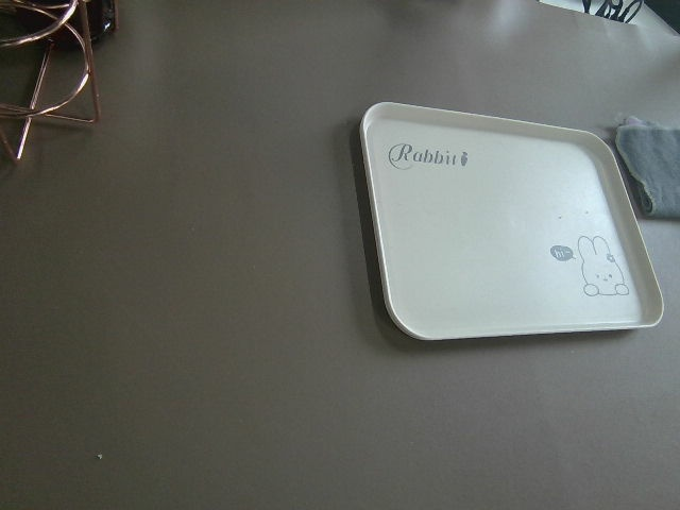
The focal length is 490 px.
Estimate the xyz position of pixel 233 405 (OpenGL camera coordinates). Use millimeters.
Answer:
(-71, -98, -327)

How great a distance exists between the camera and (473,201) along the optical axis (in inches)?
18.27

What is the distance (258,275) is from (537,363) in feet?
0.821

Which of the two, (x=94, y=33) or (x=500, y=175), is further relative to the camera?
(x=500, y=175)

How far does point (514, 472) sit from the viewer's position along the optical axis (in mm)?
382

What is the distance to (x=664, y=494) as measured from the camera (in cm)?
42.5

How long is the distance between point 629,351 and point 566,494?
158mm

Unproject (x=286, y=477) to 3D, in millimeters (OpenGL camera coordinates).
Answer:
(-35, -144, -323)

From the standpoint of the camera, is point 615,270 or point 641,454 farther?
point 615,270

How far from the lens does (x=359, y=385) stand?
36.3 cm

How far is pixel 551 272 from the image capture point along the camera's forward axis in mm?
467

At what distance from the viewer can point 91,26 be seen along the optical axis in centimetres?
36.7

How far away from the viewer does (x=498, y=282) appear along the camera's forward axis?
1.448 feet

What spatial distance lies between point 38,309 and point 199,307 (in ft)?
0.317

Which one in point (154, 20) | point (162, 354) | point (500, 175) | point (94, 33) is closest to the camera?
point (162, 354)

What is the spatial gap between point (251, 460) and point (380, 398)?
0.336 feet

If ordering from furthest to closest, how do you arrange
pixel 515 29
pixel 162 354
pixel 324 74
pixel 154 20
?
pixel 515 29 > pixel 324 74 > pixel 154 20 > pixel 162 354

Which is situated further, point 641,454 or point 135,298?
point 641,454

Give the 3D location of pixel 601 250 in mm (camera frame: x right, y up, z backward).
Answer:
(266, 8, -502)

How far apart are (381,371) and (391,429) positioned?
0.138 ft

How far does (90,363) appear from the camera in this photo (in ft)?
1.005

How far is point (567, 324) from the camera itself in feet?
1.484

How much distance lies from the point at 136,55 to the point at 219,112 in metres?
0.077
